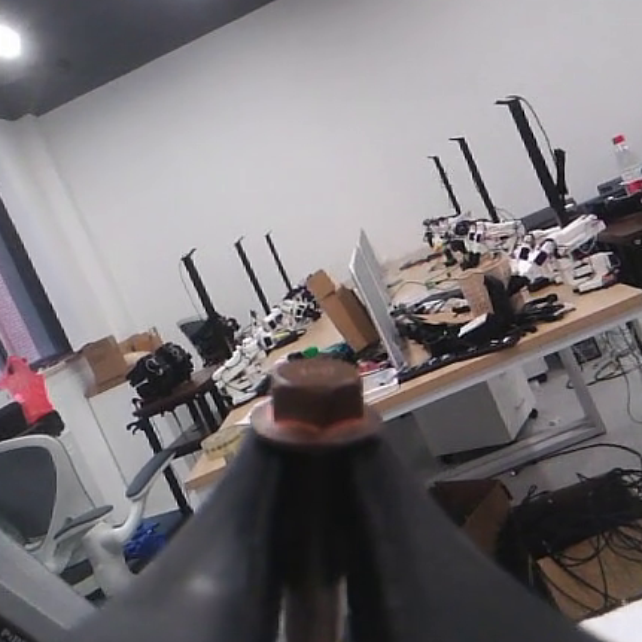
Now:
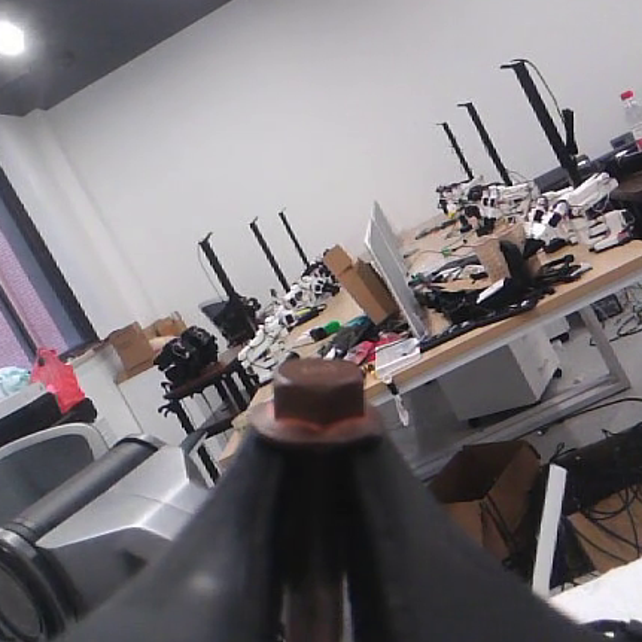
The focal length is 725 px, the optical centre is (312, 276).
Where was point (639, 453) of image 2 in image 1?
[612, 500]
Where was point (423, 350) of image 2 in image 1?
[401, 381]
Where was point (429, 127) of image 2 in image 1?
[420, 160]
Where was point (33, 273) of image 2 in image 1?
[11, 278]
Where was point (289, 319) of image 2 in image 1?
[268, 341]
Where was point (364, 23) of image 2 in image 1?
[361, 53]
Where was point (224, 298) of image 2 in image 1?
[203, 316]
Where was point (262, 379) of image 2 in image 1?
[236, 400]
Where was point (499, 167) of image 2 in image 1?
[487, 204]
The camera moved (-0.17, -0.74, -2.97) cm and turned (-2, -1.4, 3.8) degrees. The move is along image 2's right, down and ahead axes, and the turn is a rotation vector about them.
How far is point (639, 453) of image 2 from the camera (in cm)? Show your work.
Match in image 1: (612, 500)
Lens distortion: small
Corrected for the turn = (612, 500) rotated by (2, 1.4, -3.8) degrees = (643, 454)
Shift in x = 643 − 639 = 4 px, too small to triangulate
Estimated depth ≈ 196.4 cm
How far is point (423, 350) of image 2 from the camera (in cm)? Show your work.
Match in image 1: (401, 381)
Lens distortion: small
Corrected for the turn = (401, 381) rotated by (2, 1.4, -3.8) degrees = (425, 349)
Shift in x = 425 − 423 = 2 px, too small to triangulate
Estimated depth ≈ 185.6 cm
